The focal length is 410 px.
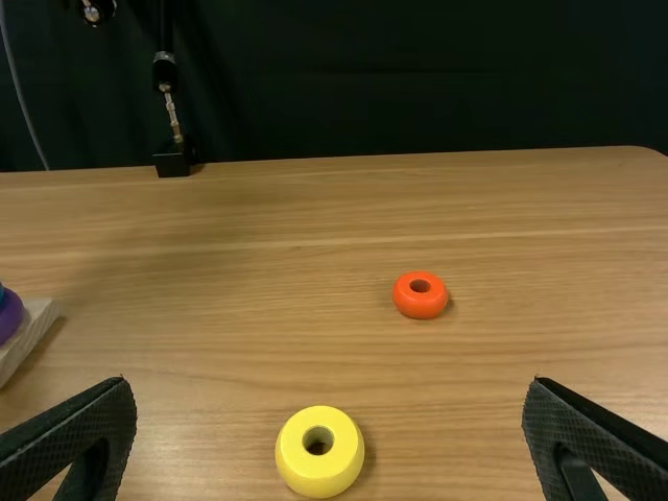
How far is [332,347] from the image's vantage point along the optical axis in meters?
0.30

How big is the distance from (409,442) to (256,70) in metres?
0.60

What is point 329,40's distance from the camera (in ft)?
2.06

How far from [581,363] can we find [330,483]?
0.20m

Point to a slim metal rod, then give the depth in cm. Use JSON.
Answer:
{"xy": [172, 116], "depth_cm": 57.9}

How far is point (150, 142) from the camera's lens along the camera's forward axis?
2.374ft

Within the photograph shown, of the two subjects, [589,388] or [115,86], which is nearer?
[589,388]

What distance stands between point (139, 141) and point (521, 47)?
65.7 centimetres

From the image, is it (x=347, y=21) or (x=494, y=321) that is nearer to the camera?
(x=494, y=321)

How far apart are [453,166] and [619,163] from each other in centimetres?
22.6

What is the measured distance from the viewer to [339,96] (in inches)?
26.43

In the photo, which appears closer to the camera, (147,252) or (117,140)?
(147,252)

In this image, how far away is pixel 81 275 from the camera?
1.293ft

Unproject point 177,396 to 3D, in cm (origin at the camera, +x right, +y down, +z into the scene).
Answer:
(-10.1, 9.8, 27.4)

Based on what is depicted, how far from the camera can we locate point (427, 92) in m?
0.66

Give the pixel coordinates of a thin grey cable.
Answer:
(23, 104)

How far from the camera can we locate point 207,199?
513mm

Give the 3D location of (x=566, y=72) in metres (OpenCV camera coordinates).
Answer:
(0.380, -0.287, 0.638)

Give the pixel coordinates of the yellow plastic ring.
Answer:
(318,477)

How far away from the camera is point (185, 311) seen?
343 mm
